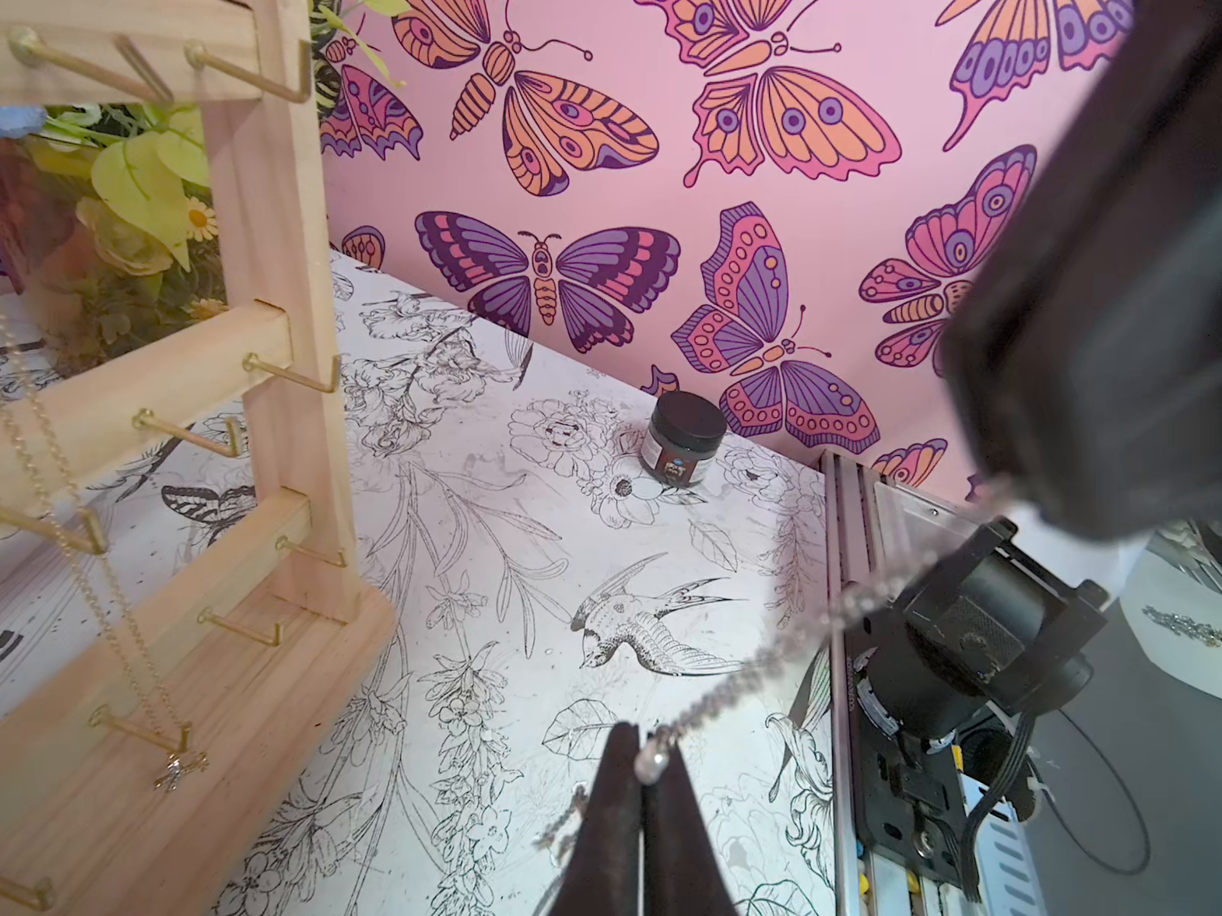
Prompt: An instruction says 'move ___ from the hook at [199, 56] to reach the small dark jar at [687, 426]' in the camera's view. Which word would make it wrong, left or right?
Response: left

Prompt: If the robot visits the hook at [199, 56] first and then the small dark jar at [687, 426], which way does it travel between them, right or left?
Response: right

